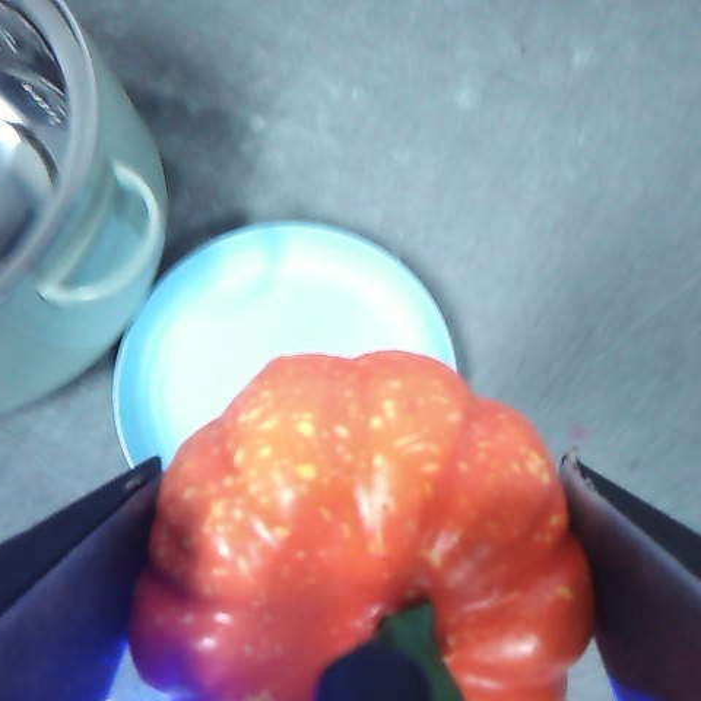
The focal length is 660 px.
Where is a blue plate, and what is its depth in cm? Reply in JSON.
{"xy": [284, 288], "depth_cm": 41.3}
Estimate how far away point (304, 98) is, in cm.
44.6
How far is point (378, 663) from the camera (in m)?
0.079
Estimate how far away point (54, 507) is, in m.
0.391
